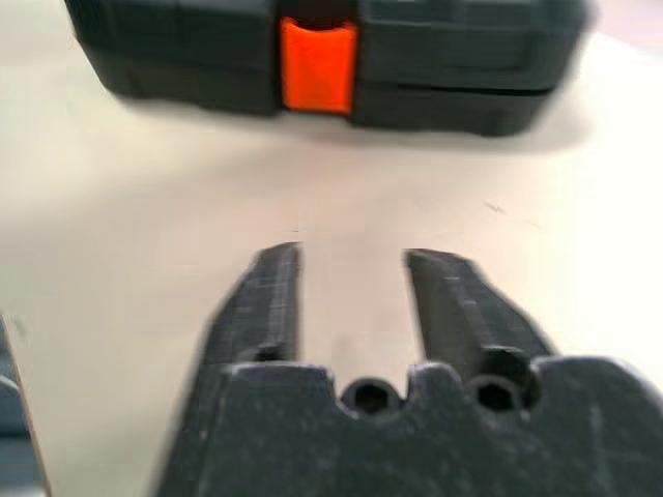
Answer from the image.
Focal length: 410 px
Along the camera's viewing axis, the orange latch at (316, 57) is 18cm out.
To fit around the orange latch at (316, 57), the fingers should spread 3cm.
